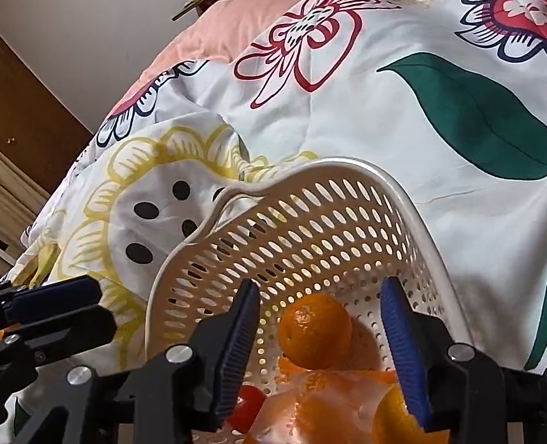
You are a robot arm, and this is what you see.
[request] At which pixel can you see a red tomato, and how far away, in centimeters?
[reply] column 248, row 406, 18.4 centimetres
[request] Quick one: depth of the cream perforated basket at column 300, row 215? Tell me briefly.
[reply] 17.6 centimetres from the camera.
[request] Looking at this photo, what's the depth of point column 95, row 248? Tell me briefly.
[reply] Roughly 23.4 centimetres from the viewpoint.
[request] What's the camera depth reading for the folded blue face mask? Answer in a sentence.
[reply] I'd need a view that shows the folded blue face mask, and this one doesn't.
